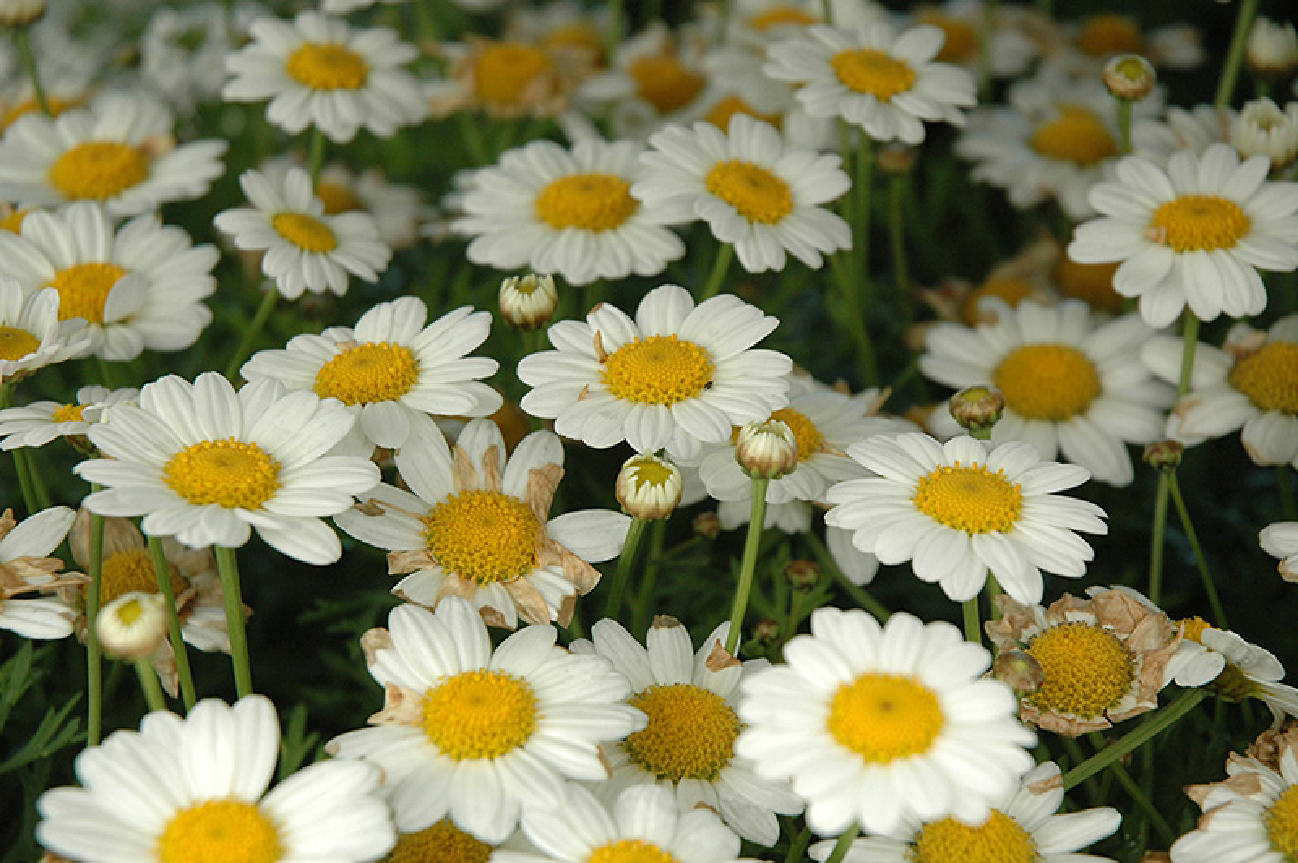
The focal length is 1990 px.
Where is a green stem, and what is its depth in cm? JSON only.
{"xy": [747, 563], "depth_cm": 27.0}
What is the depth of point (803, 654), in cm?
25.3
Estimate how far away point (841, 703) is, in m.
0.251
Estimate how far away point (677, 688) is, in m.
0.282
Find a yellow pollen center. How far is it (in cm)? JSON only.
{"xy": [683, 732], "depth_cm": 27.6}
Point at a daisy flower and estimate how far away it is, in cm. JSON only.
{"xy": [482, 717], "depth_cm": 26.2}
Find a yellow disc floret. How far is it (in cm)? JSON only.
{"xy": [479, 714], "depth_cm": 26.3}
